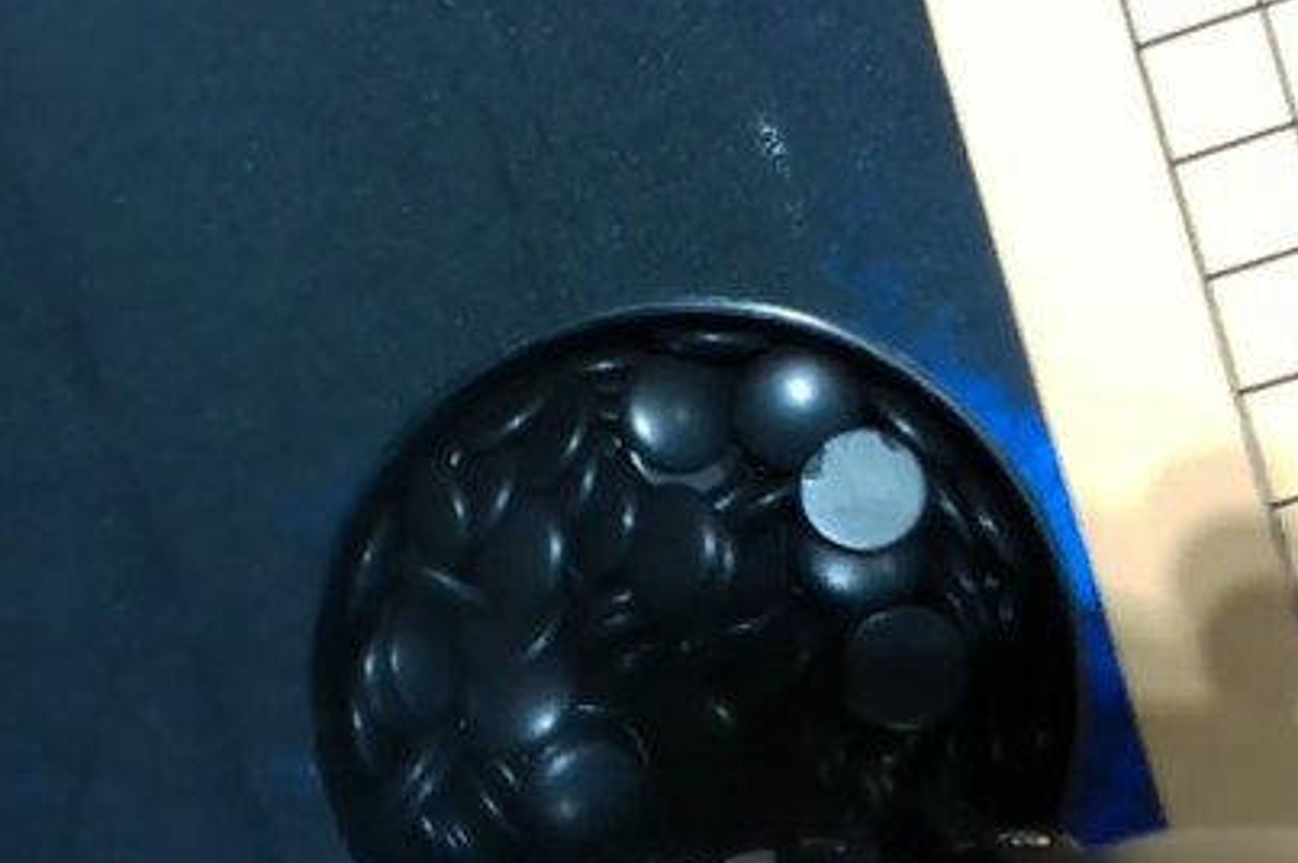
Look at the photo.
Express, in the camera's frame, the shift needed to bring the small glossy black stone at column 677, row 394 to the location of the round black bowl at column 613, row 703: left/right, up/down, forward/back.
1.1 cm left, 5.4 cm down, 0.7 cm forward
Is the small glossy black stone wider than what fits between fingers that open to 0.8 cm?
yes
